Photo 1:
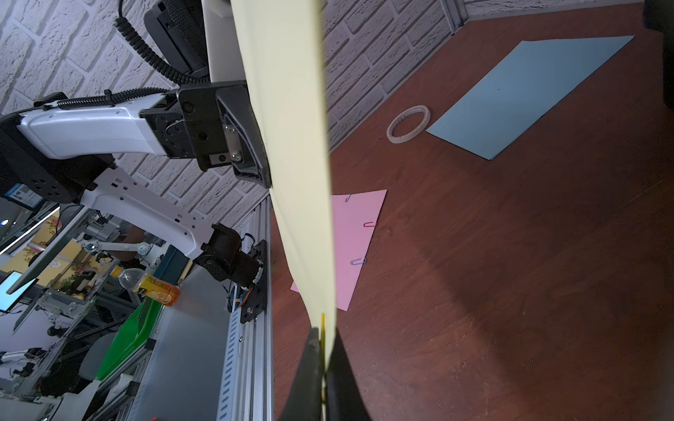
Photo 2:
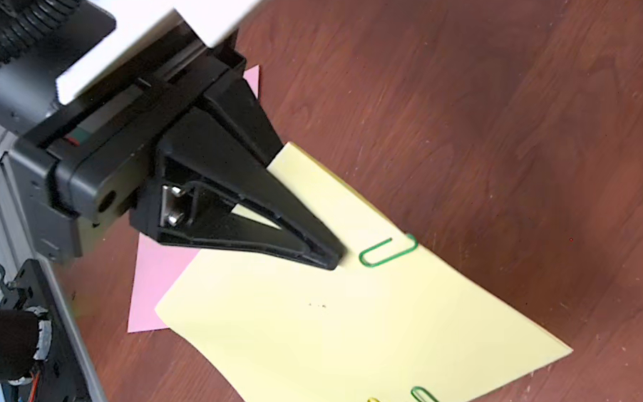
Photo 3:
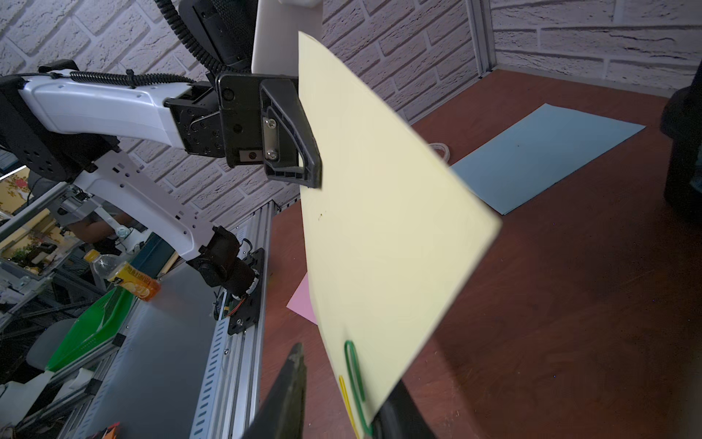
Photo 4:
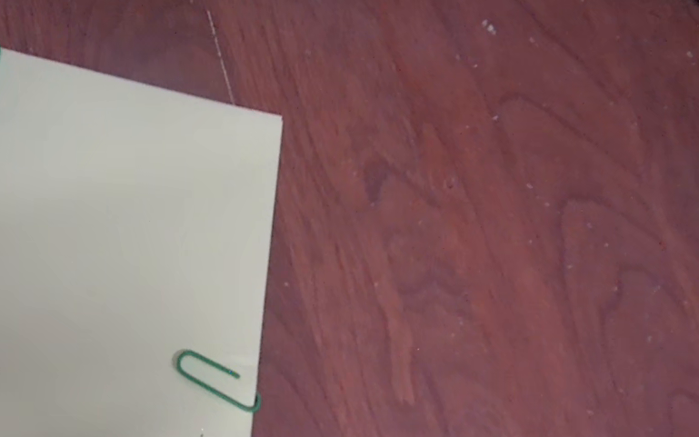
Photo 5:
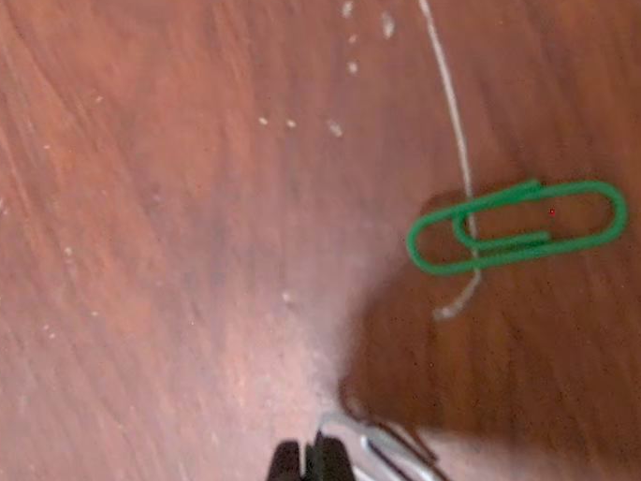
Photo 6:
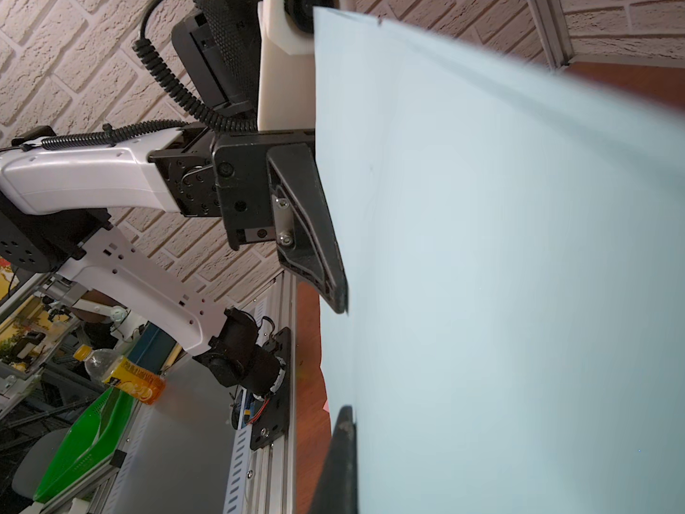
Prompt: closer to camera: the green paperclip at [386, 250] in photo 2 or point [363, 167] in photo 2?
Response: the green paperclip at [386, 250] in photo 2

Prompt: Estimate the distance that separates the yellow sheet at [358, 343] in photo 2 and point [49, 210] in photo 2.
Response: 14.4cm

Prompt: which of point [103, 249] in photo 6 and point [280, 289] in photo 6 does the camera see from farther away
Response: point [280, 289] in photo 6

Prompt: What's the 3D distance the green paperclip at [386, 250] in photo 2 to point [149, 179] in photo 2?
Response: 9.8cm

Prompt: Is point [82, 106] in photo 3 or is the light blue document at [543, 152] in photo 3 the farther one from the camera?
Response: the light blue document at [543, 152] in photo 3

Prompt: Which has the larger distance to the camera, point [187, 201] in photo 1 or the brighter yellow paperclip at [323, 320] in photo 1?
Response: point [187, 201] in photo 1

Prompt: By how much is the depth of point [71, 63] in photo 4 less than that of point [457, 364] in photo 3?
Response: 8.3cm

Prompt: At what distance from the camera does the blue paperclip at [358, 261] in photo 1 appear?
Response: 38.0cm

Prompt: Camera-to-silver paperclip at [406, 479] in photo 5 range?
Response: 10.9cm

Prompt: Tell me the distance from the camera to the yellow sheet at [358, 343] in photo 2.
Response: 24.7cm

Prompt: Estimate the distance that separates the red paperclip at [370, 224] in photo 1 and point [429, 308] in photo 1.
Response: 16.4cm

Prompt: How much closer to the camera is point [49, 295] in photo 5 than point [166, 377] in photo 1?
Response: 44.9cm

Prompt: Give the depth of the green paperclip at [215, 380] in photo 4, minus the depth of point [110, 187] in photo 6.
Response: -12.9cm

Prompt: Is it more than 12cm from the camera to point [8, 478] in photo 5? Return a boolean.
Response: true

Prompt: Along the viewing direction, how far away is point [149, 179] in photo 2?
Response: 20.2cm

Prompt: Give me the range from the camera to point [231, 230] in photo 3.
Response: 79.2cm

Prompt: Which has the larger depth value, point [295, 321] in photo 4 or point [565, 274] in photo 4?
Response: point [565, 274] in photo 4

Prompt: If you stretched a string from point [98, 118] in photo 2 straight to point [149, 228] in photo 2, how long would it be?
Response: 5.2cm

